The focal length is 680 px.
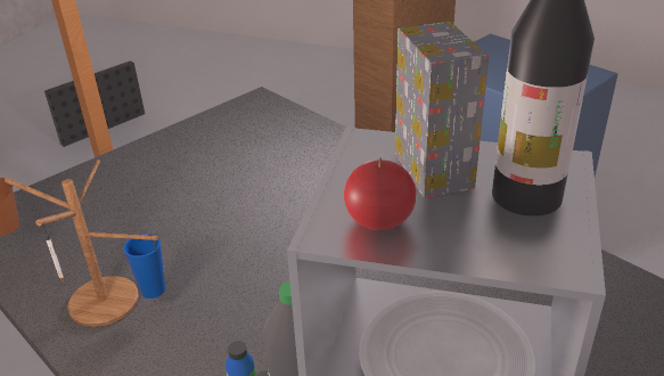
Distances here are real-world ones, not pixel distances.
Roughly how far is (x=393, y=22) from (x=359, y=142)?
5.091 ft

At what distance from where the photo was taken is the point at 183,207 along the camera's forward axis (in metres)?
1.65

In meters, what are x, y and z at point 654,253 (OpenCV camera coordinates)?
(1.194, 0.242, 2.510)

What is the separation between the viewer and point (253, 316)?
52.98 inches

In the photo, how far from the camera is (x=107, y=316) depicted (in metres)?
1.34

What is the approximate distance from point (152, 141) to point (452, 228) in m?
1.37

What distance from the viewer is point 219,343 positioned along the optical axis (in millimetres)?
1290

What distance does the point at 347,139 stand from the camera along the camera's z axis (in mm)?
860

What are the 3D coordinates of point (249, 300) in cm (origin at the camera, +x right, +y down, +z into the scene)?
(-16.5, 22.6, 138.3)

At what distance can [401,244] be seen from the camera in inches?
27.07

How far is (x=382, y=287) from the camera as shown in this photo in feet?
3.32

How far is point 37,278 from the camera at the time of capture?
4.790ft

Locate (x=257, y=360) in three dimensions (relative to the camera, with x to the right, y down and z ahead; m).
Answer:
(-0.135, 0.315, 1.252)

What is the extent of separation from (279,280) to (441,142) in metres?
0.78

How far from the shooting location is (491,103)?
2134 millimetres
